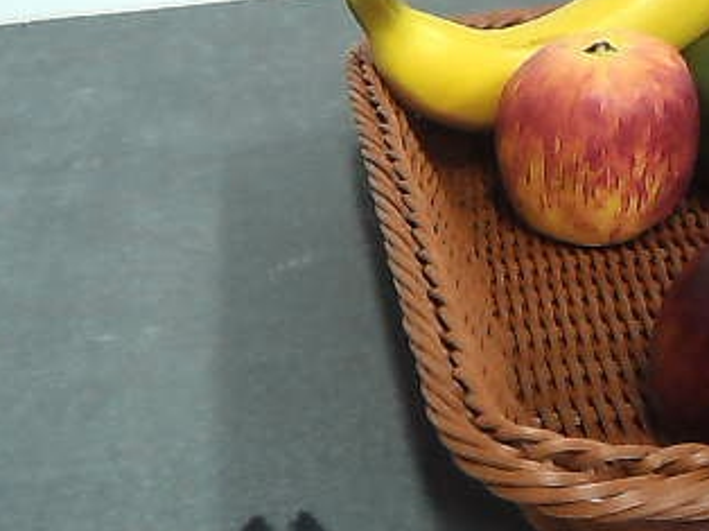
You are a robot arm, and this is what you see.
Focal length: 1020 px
Rotate the picture 90 degrees anticlockwise: which edge, top or bottom, is the red-and-yellow apple now closer to?
top

Hooking the red-and-yellow apple and towing it leftward across the picture would take it which way, away from the centre or toward the centre?
toward the centre

